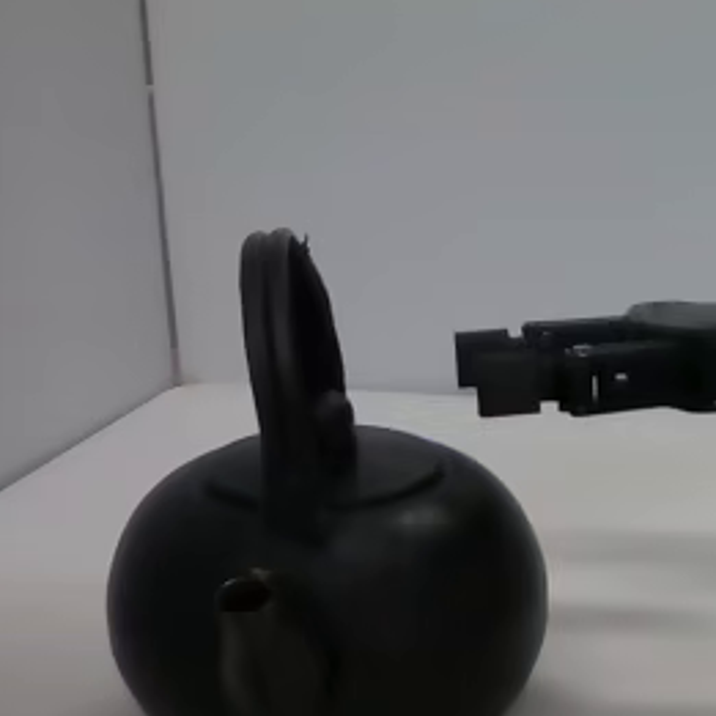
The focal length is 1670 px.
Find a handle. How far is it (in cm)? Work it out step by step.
Position in the image: (289, 347)
Endpoints: (278, 228), (315, 506)
Span in pixels = sqrt((315 - 278)^2 + (506 - 228)^2) = 280 px
Real span ≈ 8.0 cm
Distance from the camera = focal length * real span / span in pixels = 1670 * 8.0 / 280 = 47.7 cm
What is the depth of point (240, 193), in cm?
85.5
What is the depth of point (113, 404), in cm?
84.2
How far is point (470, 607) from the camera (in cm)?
47.6
